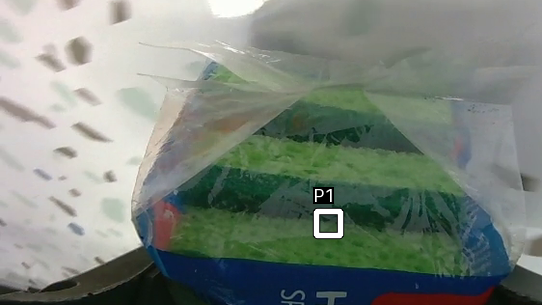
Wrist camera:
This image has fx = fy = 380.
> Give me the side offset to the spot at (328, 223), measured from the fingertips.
Looks like 0.4 centimetres to the right.
